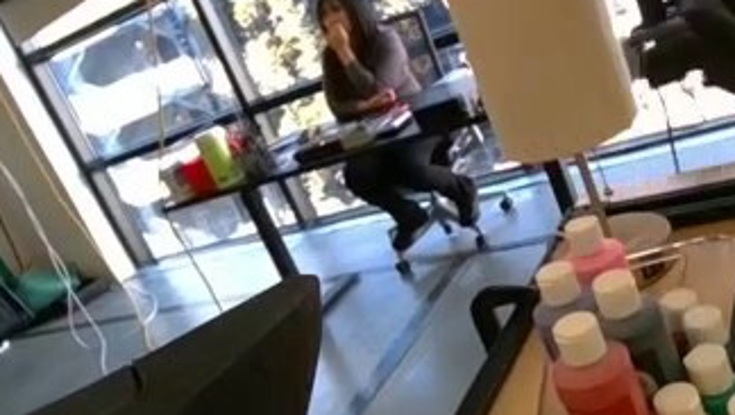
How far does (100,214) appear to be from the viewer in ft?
16.469

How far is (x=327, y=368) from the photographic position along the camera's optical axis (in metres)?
2.902

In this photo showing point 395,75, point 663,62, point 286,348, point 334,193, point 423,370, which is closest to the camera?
point 286,348

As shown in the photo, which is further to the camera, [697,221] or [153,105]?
[153,105]

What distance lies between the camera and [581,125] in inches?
28.37

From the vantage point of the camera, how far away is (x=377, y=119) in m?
2.509

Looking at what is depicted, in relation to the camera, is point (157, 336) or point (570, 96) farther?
point (157, 336)

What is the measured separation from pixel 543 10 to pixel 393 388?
6.666 feet

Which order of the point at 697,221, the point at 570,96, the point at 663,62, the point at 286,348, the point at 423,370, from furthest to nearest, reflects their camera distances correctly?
the point at 423,370 > the point at 697,221 > the point at 570,96 > the point at 663,62 > the point at 286,348

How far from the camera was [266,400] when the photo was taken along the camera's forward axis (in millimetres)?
88

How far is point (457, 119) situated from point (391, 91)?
61.5cm

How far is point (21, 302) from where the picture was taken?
501.1 centimetres

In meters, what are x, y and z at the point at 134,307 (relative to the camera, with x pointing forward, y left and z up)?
(4.218, 1.255, -0.543)

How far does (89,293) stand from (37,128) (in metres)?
1.111

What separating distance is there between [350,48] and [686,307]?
2507 millimetres

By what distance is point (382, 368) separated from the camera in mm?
2724

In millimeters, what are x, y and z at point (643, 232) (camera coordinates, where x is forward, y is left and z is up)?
(802, -312, -29)

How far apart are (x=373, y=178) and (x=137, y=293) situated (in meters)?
2.397

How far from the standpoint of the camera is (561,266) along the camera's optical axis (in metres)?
0.514

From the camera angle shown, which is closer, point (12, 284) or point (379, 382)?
point (379, 382)

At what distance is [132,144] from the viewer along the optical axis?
190.09 inches

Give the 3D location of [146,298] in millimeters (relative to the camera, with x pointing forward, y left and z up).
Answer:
(4512, 1279, -529)

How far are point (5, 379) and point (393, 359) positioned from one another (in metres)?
2.672
